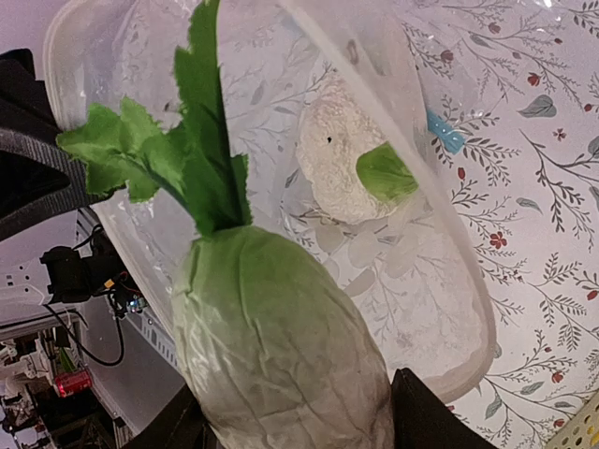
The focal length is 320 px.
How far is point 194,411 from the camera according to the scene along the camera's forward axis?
0.215 ft

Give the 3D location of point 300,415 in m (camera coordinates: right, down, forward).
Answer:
(0.000, 0.044, 0.064)

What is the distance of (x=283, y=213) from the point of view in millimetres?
325

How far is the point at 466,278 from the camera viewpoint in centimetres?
24.0

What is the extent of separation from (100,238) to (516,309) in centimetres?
63.2

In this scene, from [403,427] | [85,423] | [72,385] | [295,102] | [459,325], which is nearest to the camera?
[403,427]

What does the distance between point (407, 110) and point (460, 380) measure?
246mm

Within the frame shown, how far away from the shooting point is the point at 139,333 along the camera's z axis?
499 mm

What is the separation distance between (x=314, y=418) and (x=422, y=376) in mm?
249

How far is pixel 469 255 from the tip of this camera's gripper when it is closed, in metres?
0.201

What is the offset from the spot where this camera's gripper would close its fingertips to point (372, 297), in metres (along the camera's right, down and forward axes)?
(0.064, 0.017, 0.191)

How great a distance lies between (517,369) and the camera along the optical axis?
217 mm

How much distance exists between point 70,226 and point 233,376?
2.453 ft

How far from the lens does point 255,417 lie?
64mm

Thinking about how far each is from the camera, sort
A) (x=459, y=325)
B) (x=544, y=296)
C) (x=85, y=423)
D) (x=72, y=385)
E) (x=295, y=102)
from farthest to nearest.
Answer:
(x=85, y=423), (x=72, y=385), (x=295, y=102), (x=459, y=325), (x=544, y=296)

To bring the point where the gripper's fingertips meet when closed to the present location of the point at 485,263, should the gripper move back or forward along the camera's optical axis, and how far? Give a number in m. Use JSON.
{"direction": "forward", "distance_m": 0.138}

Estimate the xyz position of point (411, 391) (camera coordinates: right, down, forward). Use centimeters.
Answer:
(2.7, 4.1, 6.8)

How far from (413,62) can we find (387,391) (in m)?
0.262

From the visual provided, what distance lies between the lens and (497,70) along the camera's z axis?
0.685 ft

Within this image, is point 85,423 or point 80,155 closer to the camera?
point 80,155

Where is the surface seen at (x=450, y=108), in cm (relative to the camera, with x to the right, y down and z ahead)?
(12.4, -9.6, 23.4)

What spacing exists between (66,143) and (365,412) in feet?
0.369

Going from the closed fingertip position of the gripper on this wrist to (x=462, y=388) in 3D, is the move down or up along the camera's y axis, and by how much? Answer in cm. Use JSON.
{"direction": "down", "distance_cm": 9.9}

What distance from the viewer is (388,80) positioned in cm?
25.7

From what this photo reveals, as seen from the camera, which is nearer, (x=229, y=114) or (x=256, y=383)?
(x=256, y=383)

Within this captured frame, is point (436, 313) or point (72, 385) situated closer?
point (436, 313)

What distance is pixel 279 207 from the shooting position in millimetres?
326
